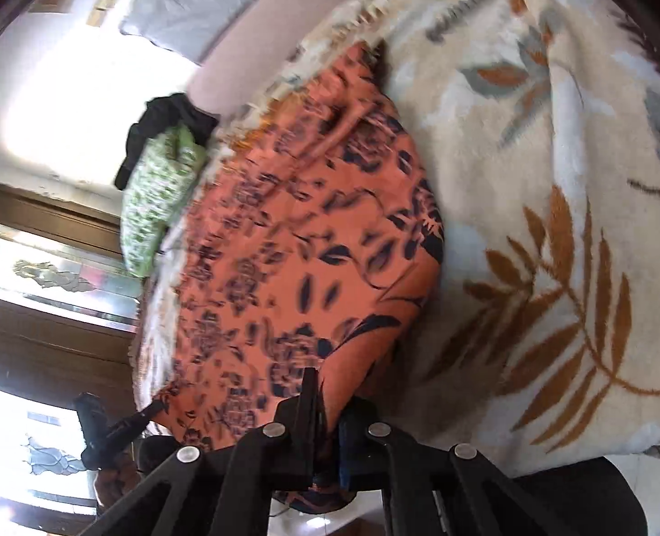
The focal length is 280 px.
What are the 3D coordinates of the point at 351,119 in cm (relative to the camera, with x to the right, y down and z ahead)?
(2.2, -14.9, 24.8)

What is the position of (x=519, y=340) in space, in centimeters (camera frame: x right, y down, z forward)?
(8.8, 3.0, 10.4)

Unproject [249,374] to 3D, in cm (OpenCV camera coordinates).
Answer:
(-7.8, 10.2, 24.8)

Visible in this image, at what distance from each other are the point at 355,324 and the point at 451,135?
15.4 centimetres

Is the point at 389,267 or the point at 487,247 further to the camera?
the point at 389,267

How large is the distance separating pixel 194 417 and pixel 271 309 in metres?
0.229

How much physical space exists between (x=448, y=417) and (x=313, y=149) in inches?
10.92

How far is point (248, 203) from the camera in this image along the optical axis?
13.97 inches

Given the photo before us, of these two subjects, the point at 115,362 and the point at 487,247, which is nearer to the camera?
the point at 487,247

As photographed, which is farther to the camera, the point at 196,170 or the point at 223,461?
the point at 196,170

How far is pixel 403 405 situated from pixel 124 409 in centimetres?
134.8

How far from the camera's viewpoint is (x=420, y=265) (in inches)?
5.78

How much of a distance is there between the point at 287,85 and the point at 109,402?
4.480ft

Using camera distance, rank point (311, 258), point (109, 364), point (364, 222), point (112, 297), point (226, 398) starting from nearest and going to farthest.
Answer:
point (364, 222)
point (311, 258)
point (226, 398)
point (109, 364)
point (112, 297)

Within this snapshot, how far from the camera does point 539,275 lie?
0.334 feet

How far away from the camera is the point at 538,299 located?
9.9 cm

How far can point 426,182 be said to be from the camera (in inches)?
6.83

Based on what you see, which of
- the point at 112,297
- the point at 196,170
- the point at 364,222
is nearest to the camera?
the point at 364,222

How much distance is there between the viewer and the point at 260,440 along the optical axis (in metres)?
0.066

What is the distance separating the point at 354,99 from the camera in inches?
9.74

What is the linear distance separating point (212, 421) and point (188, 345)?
14.9cm

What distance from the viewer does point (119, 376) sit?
93.0cm

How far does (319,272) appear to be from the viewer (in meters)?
0.223
